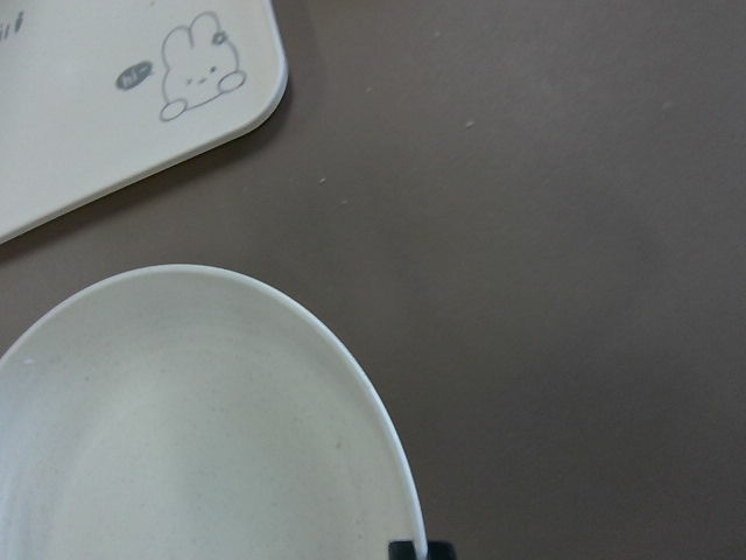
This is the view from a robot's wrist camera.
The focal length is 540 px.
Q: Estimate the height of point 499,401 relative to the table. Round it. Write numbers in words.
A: zero centimetres
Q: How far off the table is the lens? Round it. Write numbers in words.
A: twenty-four centimetres
